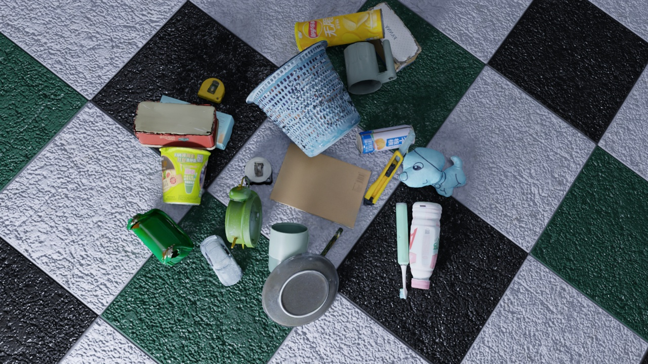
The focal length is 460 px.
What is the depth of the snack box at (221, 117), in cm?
109.0
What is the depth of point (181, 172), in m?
0.983
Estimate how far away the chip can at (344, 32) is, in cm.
113.2
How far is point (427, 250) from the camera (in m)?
1.041
